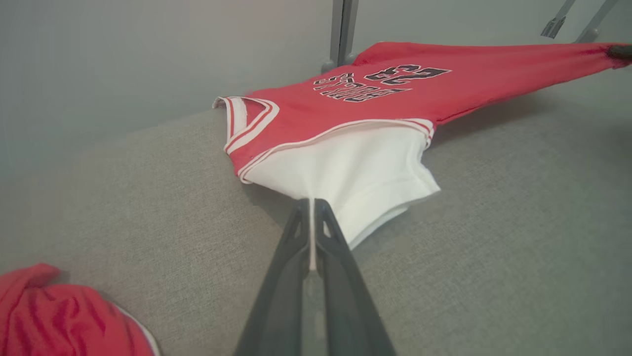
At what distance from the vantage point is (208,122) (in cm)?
29.4

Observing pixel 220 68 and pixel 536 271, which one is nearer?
pixel 536 271

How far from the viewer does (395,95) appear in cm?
26.5

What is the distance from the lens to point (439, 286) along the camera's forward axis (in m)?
0.176

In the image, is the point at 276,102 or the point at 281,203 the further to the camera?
the point at 276,102

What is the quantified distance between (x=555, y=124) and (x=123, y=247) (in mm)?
480

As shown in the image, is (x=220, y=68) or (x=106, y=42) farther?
(x=220, y=68)

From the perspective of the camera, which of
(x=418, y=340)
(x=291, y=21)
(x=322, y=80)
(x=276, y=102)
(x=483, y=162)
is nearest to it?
(x=418, y=340)

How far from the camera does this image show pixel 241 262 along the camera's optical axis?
0.184 metres

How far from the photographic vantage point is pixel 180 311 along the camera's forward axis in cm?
16.4

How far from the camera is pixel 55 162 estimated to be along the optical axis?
10.39 inches

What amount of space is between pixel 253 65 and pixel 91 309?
534mm

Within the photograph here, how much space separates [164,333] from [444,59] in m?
0.446

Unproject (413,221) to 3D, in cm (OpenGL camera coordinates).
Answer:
(8.1, -2.7, -20.4)

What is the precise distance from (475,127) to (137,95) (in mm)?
592

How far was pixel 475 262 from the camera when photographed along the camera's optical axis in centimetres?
18.6

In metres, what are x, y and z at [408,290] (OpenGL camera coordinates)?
(0.065, -0.074, -0.174)

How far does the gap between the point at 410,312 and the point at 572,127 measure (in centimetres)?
32.4

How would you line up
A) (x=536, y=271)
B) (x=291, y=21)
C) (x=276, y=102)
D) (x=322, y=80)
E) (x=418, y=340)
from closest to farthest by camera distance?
(x=418, y=340) → (x=536, y=271) → (x=276, y=102) → (x=322, y=80) → (x=291, y=21)

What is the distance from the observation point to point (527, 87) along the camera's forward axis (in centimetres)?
24.4

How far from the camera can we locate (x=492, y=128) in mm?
277

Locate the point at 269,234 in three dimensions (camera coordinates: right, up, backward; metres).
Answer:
(-0.039, -0.037, -0.197)

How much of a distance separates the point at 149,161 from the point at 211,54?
34.3cm
